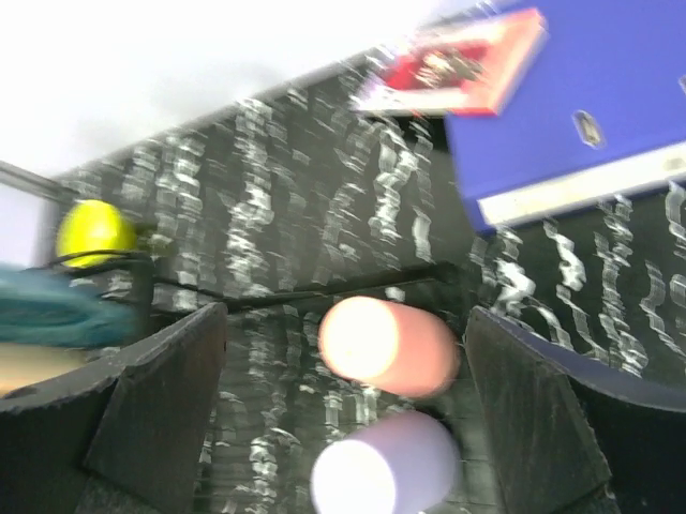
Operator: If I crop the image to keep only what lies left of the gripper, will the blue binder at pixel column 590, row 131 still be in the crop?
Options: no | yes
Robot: no
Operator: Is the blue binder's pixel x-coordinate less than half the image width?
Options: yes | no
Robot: no
